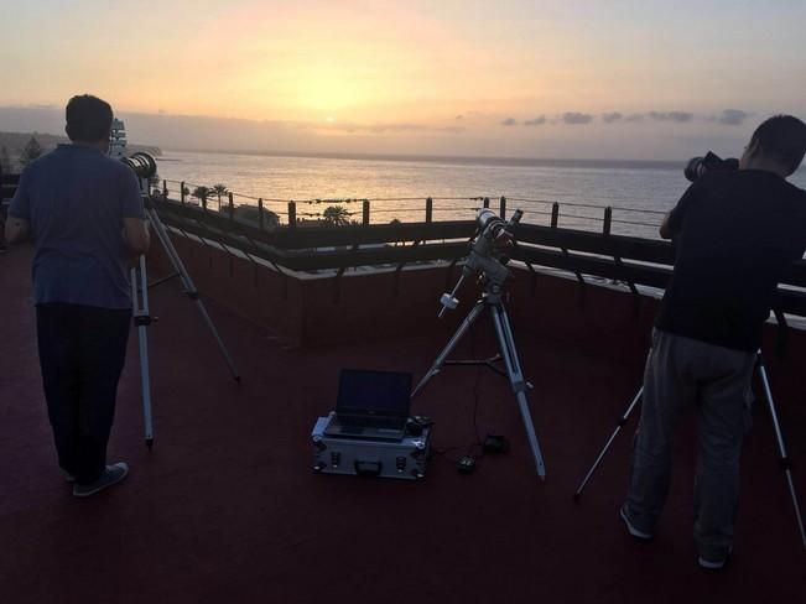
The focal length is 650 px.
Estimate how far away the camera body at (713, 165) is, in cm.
299.6
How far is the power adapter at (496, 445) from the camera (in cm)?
401.6
